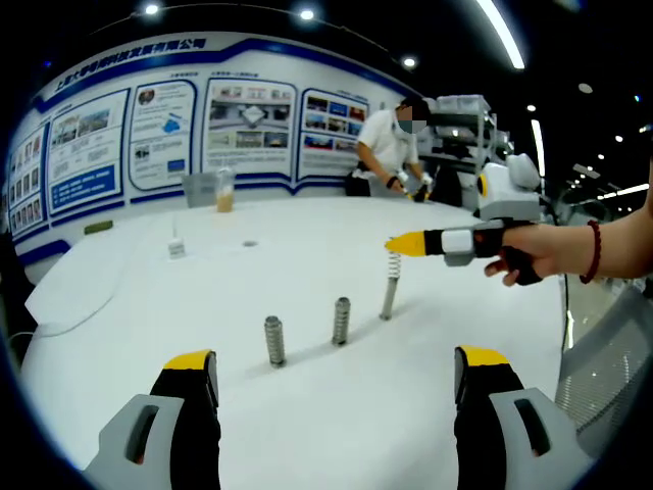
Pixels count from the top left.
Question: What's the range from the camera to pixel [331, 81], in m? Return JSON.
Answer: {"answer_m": 2.00}

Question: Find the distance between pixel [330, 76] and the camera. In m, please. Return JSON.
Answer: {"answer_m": 1.97}

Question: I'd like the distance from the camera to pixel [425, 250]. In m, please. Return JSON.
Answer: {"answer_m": 0.21}

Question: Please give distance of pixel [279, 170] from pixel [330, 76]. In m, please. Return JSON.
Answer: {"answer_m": 1.36}

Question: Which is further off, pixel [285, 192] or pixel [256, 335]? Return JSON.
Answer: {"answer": "pixel [285, 192]"}

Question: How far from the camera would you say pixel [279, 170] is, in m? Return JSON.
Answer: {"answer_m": 2.15}

